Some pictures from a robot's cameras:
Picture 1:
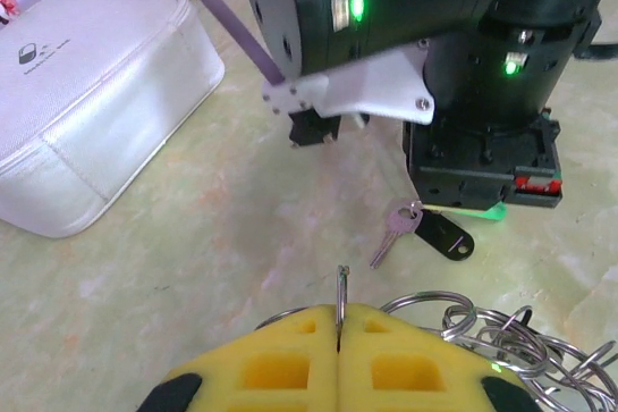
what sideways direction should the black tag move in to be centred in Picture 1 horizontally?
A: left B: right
A
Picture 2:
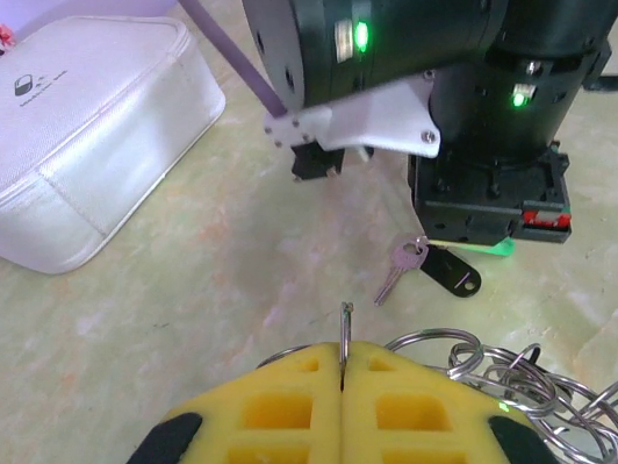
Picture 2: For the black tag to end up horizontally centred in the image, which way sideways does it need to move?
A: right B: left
B
